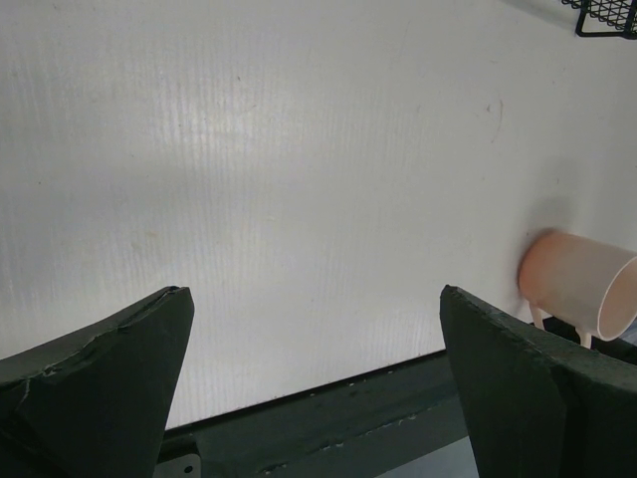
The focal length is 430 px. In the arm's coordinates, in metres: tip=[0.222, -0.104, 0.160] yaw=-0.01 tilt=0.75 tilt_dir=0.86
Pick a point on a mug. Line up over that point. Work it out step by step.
Mug: at (583, 278)
Going straight down, the gripper lands at: (199, 210)
Offset right in the image ≈ 0.332 m
Offset up in the image ≈ -0.093 m
Image right, in the arm's axes = (cos(yaw), sin(yaw)) = (cos(-0.01), sin(-0.01)) = (1.000, -0.010)
Image up, in the arm's axes = (-sin(yaw), cos(yaw)) = (0.010, 1.000)
Move = offset right × image right + offset up × image up = 0.332 × (1.000, -0.010) + (-0.093) × (0.010, 1.000) = (0.331, -0.096) m
Goal = tip + move = (0.222, -0.104) + (0.331, -0.096) = (0.553, -0.200) m
Distance to move = √(0.331² + (-0.096)²) = 0.345 m
Lined up before the move (within 0.02 m)? 0.345 ≥ 0.02, so no
